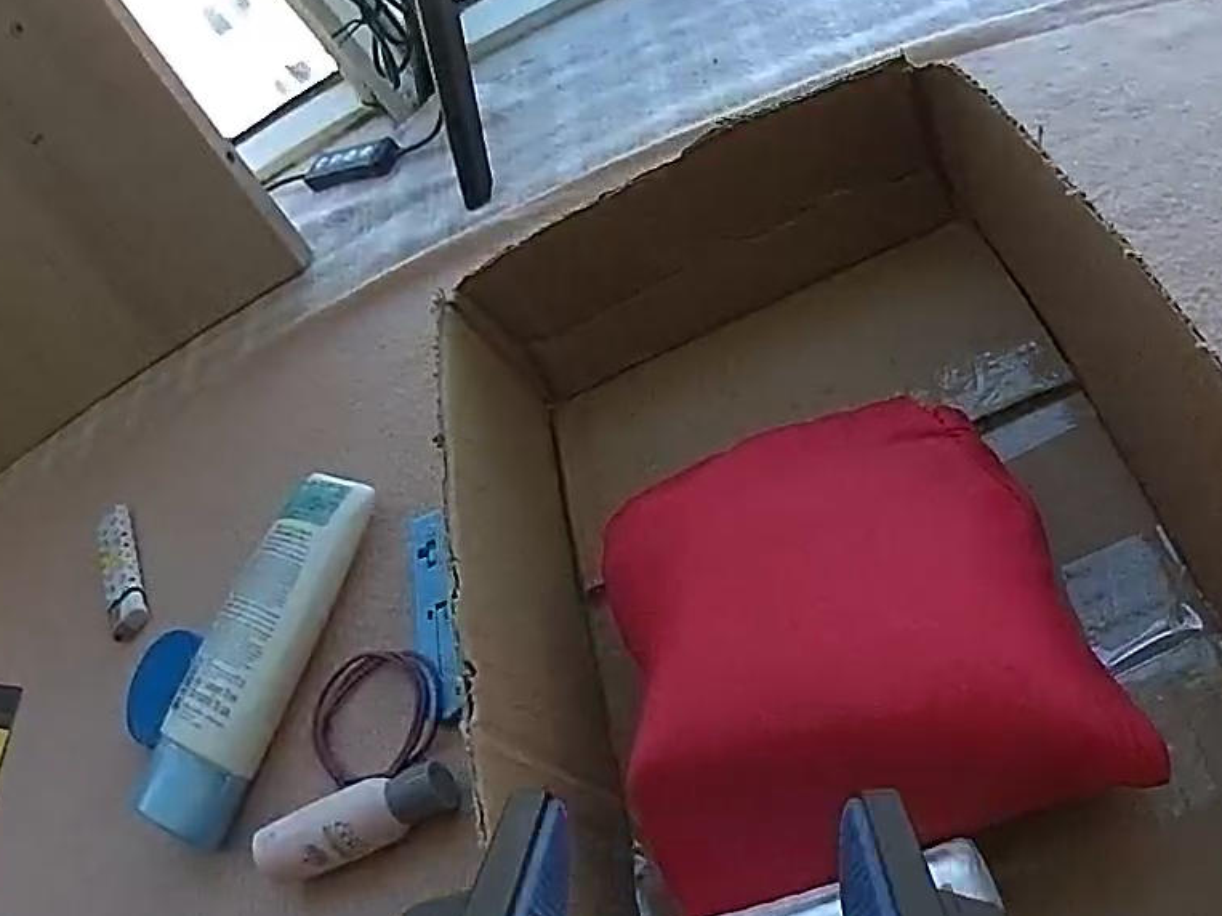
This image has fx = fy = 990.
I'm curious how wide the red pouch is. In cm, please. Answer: Looks like 9.2 cm.
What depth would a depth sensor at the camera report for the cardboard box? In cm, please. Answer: The cardboard box sits about 30.1 cm away.
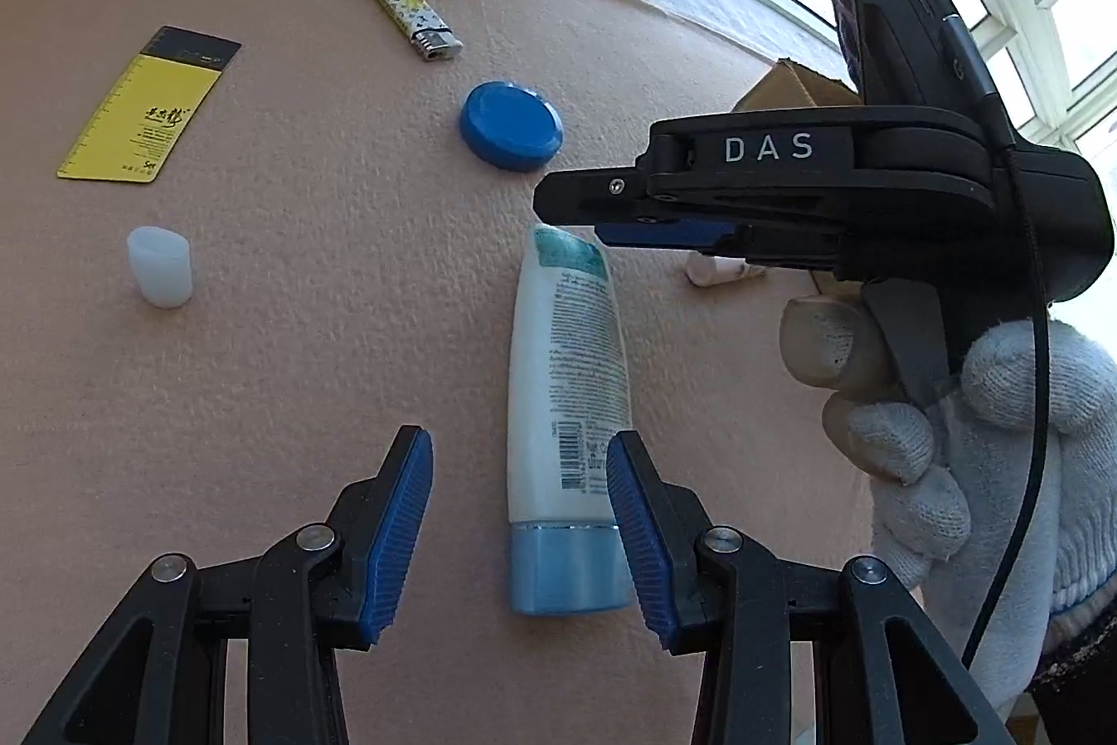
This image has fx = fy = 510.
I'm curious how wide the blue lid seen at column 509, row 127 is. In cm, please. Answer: Looks like 4.9 cm.
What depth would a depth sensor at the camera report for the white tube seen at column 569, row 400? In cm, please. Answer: The white tube seen at column 569, row 400 sits about 16.1 cm away.
